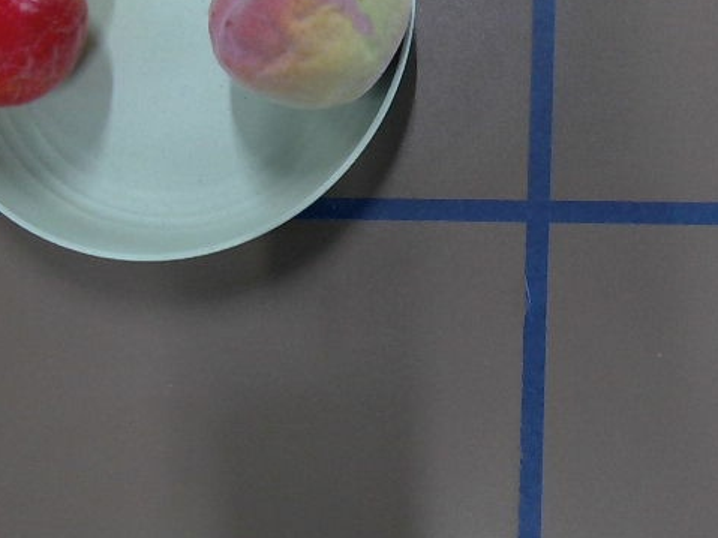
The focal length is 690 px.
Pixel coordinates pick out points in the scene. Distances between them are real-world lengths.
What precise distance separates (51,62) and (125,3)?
0.064m

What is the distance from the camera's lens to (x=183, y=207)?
322mm

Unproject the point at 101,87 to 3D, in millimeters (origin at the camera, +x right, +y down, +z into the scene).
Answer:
(-123, -86, 336)

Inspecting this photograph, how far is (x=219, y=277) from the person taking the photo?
329 millimetres

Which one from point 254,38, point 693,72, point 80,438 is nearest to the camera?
point 254,38

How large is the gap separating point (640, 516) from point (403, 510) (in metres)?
0.104

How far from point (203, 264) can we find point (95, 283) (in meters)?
0.054

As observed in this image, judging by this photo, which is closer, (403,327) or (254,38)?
(254,38)

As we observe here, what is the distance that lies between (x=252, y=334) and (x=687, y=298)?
0.197 m

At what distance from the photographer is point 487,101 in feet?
1.046

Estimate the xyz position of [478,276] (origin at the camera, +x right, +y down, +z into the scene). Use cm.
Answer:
(5.5, 0.3, 31.4)

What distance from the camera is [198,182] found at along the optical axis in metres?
0.326

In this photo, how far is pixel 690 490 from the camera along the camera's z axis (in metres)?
0.296

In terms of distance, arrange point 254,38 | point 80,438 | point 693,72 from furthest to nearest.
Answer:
point 80,438 > point 693,72 > point 254,38

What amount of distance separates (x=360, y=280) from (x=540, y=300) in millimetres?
82

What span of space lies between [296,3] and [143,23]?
0.119 metres

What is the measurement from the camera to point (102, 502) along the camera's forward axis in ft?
1.078

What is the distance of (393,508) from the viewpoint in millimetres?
312

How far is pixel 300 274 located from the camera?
32.5 cm

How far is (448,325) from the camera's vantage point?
0.314 m

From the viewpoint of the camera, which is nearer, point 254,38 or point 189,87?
point 254,38

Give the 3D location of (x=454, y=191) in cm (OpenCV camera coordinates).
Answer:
(4.4, -3.6, 31.8)

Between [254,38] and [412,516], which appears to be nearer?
[254,38]
